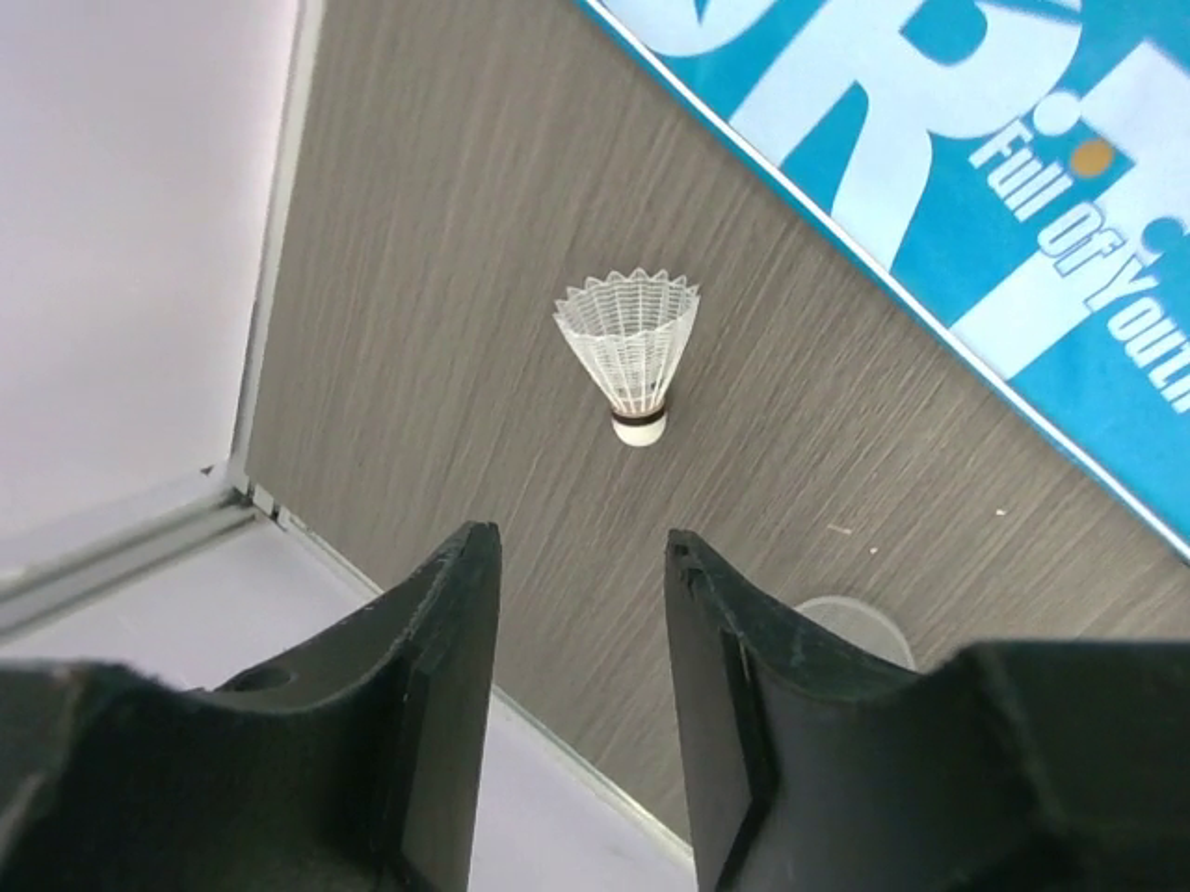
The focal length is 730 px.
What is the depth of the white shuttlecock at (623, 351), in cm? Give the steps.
Actual size ≈ 5.3 cm
Opposite edges: (564, 335), (676, 366)
Size in pixels = sqrt((676 - 564)^2 + (366 - 335)^2) = 116 px
Depth = focal length * actual size / size in pixels = 730 * 5.3 / 116 = 33.4 cm
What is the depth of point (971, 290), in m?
0.260
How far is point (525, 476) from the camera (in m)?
0.421
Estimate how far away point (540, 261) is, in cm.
37.0
